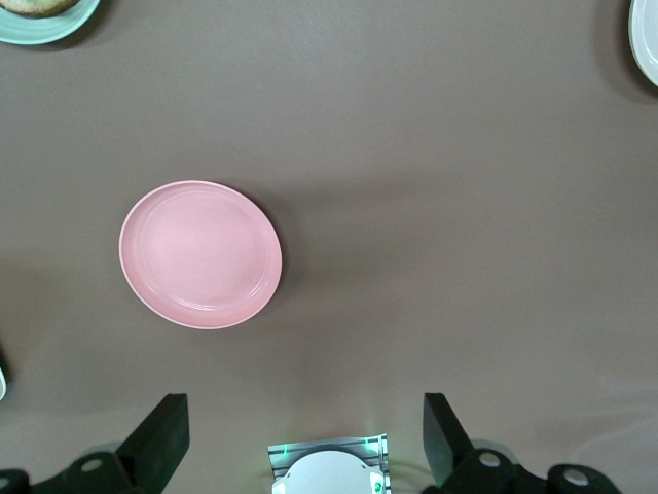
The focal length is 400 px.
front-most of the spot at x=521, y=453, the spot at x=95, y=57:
the spot at x=95, y=57
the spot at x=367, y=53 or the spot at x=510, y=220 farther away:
the spot at x=510, y=220
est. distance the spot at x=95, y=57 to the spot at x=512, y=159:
19.4 in
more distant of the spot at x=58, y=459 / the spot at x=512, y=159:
the spot at x=58, y=459
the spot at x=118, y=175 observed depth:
18.6 in
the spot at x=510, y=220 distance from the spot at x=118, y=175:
19.4 in
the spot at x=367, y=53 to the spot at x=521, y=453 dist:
26.7 in
